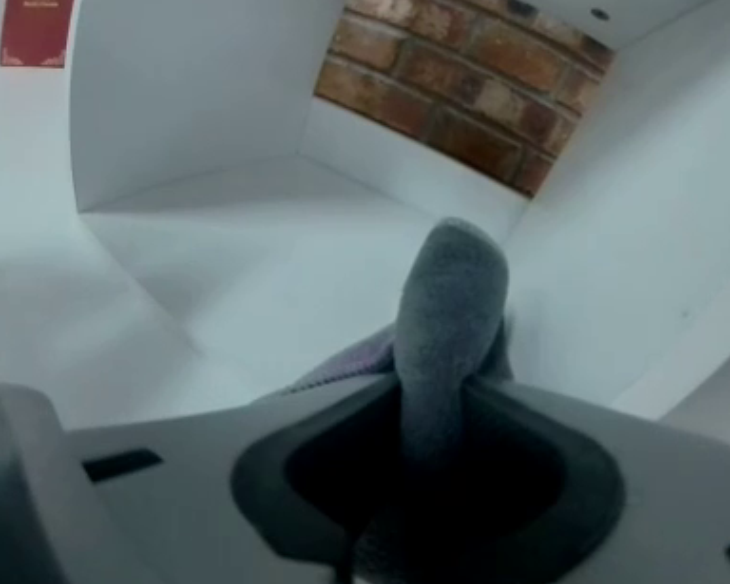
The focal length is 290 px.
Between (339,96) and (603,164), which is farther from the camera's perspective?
(339,96)

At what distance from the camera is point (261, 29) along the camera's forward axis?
0.163 metres

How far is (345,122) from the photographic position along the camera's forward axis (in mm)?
268

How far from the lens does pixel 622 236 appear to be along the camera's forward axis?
0.077m

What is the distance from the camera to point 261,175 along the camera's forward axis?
0.249 metres

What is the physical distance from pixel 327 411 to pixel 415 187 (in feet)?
0.809

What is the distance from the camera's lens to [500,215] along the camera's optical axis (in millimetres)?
252

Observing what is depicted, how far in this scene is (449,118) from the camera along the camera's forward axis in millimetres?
292

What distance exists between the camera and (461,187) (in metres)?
0.255

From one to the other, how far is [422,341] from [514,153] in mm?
297

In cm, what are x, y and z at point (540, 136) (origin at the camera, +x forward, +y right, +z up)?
(25.7, 20.0, 17.9)

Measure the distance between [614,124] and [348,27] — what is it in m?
0.341

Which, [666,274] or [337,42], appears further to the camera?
[337,42]

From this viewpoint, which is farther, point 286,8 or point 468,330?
point 286,8

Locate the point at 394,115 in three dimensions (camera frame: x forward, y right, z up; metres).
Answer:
(0.317, 0.029, 0.221)

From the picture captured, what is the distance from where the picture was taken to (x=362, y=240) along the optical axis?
22.7 centimetres

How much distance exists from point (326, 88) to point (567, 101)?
0.312 metres
